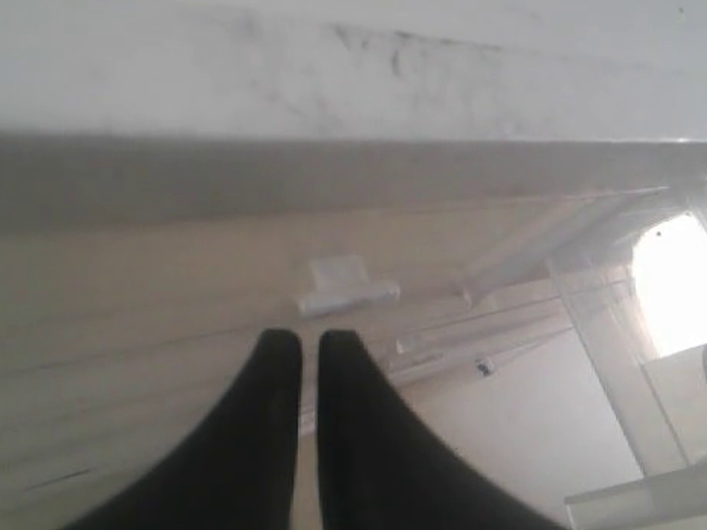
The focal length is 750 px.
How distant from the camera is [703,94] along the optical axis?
0.531 feet

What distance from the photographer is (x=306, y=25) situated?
8.6 cm

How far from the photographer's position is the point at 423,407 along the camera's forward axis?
1.365 feet

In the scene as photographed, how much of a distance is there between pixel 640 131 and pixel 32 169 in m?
0.10

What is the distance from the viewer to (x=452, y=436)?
41.7 centimetres

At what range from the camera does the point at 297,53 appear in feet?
0.27

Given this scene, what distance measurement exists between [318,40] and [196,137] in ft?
0.08

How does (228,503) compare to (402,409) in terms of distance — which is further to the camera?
(402,409)

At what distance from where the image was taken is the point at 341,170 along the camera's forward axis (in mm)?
86

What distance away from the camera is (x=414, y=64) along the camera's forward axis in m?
0.10

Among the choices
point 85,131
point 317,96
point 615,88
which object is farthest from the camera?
point 615,88

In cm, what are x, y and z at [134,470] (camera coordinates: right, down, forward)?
(-6.3, 5.9, 22.0)

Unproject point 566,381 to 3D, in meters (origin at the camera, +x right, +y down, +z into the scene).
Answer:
(0.137, 0.075, 0.494)

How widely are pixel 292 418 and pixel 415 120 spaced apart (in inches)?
1.56

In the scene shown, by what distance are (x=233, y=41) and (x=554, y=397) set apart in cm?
43.9

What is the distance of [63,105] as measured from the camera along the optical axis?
0.06 metres

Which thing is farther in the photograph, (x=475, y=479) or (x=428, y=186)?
(x=428, y=186)

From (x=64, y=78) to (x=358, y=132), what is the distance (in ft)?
0.11

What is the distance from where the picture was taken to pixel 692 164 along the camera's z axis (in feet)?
0.53

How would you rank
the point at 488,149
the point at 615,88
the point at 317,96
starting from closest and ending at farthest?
1. the point at 317,96
2. the point at 488,149
3. the point at 615,88

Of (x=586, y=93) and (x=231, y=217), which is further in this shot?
(x=586, y=93)

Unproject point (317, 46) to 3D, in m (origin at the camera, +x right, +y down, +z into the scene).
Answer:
(-0.004, -0.025, 0.085)
